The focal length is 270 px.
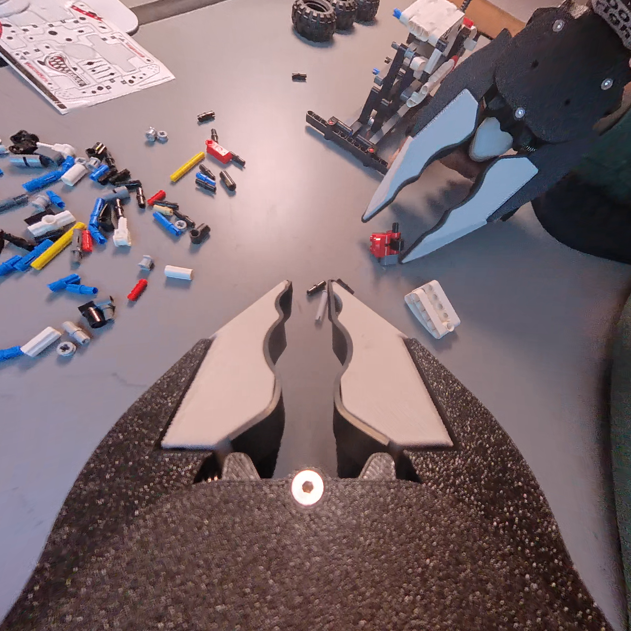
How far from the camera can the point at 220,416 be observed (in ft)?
0.23

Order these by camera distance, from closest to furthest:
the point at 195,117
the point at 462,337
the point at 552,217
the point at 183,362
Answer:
the point at 183,362
the point at 462,337
the point at 195,117
the point at 552,217

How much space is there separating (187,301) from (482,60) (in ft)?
0.80

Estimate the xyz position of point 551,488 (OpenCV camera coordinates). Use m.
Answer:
(0.156, 0.116, 0.182)

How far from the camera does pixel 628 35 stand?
0.14 meters

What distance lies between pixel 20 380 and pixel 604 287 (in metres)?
0.47

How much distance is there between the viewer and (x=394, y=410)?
0.07 m

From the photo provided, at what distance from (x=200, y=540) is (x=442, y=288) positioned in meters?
0.23

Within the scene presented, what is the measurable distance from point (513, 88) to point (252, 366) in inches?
9.02

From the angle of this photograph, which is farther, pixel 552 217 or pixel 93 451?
pixel 552 217

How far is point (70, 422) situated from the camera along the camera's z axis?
14.1 cm

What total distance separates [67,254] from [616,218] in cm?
50.0

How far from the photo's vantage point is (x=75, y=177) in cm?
19.2

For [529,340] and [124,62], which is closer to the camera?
[529,340]

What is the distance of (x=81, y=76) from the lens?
236mm

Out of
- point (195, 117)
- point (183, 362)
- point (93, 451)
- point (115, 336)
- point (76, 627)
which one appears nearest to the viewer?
point (76, 627)

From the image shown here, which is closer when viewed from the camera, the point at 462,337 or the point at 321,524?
the point at 321,524

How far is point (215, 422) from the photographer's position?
0.223 ft

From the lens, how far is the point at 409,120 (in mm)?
322

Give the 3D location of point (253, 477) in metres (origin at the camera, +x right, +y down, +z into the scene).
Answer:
(-0.013, 0.034, 0.057)

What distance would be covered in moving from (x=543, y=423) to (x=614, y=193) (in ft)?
0.86

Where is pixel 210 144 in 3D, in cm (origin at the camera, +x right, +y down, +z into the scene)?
(-8.8, -14.3, 23.0)

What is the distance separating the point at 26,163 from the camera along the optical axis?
0.617 feet
